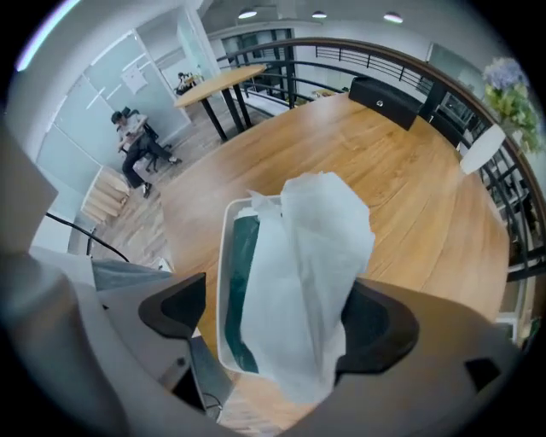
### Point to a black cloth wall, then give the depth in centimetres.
no black cloth wall in this image

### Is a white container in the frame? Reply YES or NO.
YES

